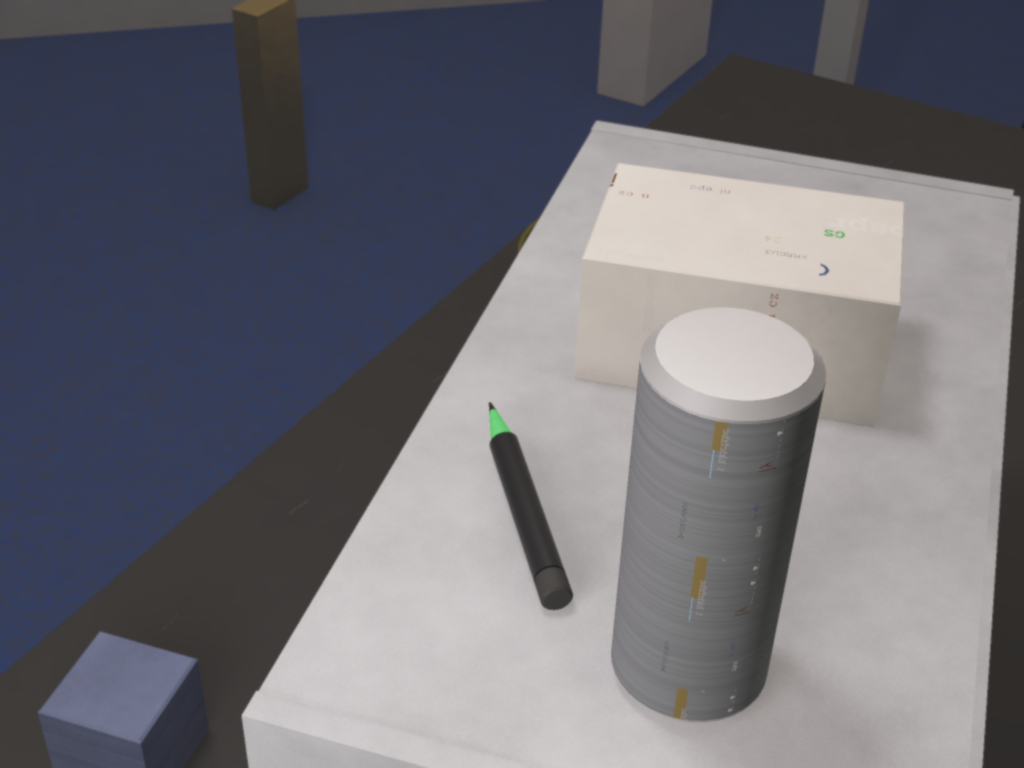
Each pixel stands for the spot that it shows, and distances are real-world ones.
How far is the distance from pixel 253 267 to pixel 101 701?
2200 mm

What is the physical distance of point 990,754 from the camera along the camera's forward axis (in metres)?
0.739

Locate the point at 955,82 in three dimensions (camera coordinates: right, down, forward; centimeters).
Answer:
(111.3, -75.7, 358.2)

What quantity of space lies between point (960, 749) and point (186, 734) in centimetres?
40.0

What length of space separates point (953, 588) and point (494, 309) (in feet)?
0.798

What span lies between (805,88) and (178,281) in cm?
169.8

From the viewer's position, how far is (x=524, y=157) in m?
3.214

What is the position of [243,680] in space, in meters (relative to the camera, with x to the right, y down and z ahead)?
(-0.144, 0.159, 0.765)

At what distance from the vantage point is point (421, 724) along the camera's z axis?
18.36 inches

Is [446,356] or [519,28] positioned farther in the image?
[519,28]

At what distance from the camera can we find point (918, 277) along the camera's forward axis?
0.689m

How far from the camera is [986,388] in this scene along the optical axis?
2.033ft

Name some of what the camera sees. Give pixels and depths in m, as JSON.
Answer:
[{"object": "box", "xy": [746, 263], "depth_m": 0.578}, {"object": "cube", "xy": [125, 708], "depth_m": 0.679}]

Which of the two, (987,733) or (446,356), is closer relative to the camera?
(987,733)

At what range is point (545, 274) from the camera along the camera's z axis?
0.683m

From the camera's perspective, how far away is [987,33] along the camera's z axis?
3.830 meters

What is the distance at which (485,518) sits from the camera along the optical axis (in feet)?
1.791

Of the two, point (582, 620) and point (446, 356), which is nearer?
point (582, 620)
